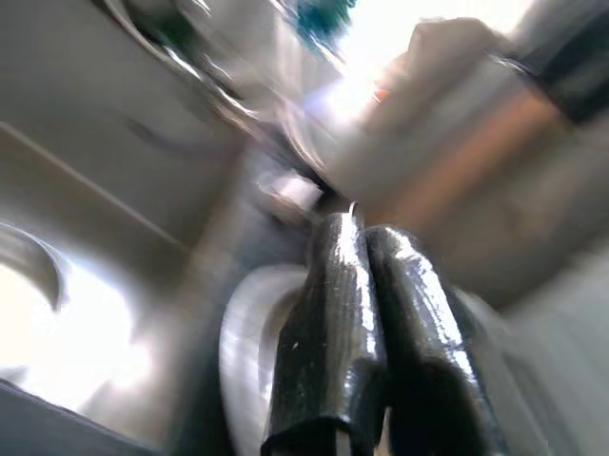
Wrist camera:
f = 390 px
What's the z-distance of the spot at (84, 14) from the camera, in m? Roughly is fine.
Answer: It's about 0.45 m away.
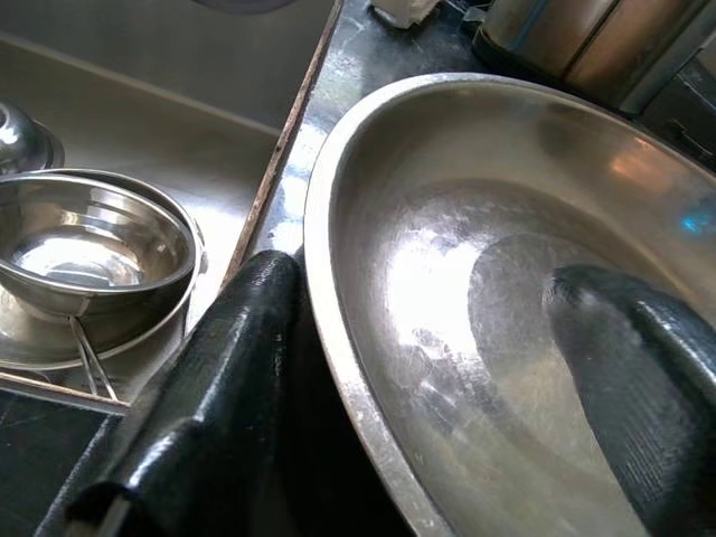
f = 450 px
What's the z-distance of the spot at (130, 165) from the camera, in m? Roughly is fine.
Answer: It's about 0.41 m away.
